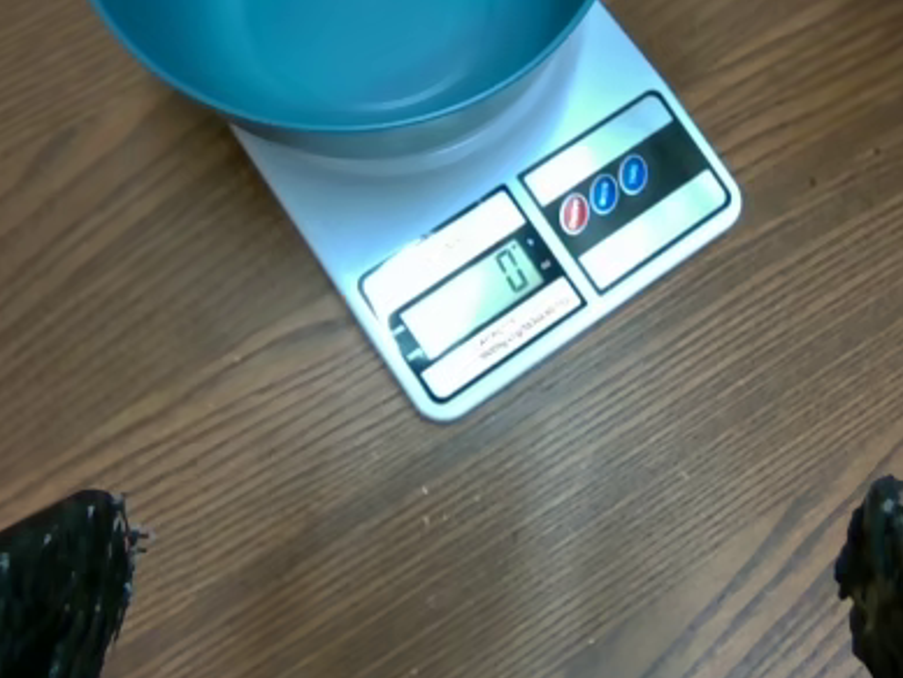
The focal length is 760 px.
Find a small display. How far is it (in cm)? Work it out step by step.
Position in the image: (502, 277)
Edges: (415, 336), (531, 259)
Apparent size = √((531 - 415)² + (336 - 259)²) = 139 px
Physical size ≈ 5.2 cm
Distance from the camera = focal length × physical size / apparent size = 760 × 5.2 / 139 = 28.4 cm
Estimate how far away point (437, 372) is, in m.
0.275
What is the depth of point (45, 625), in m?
0.080
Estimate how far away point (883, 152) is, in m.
0.322
